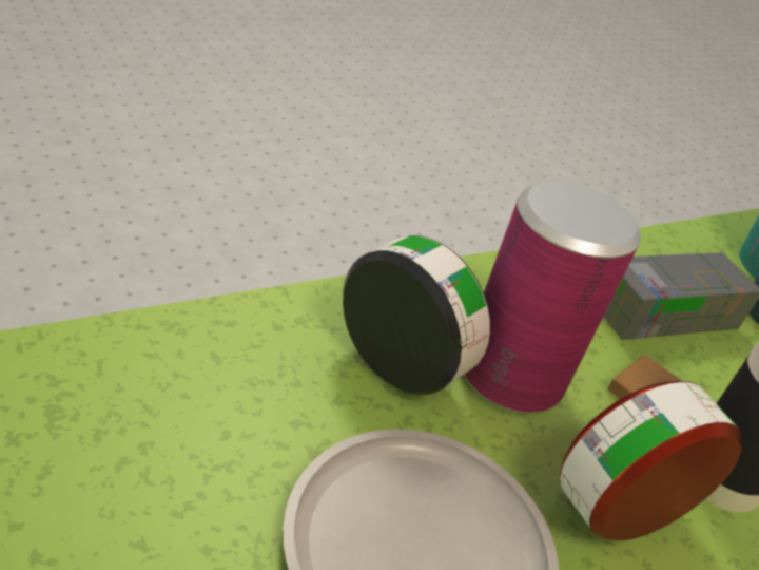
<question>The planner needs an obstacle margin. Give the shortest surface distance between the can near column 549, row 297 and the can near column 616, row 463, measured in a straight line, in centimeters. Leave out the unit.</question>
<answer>5</answer>
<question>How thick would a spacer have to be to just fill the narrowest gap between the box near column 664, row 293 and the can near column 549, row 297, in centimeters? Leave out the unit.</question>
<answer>7</answer>
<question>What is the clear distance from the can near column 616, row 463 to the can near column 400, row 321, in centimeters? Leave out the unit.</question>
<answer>7</answer>
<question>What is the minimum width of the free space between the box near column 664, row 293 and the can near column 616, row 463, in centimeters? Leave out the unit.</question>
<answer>11</answer>
